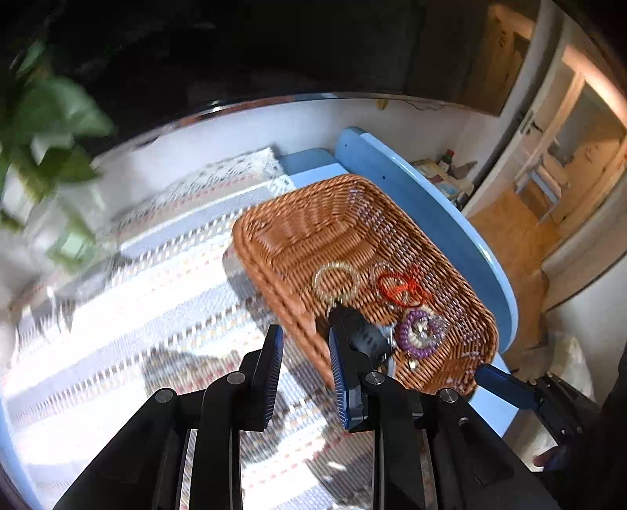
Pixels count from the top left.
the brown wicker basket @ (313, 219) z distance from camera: 285 mm.
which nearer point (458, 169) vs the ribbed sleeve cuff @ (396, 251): Can't see any ribbed sleeve cuff.
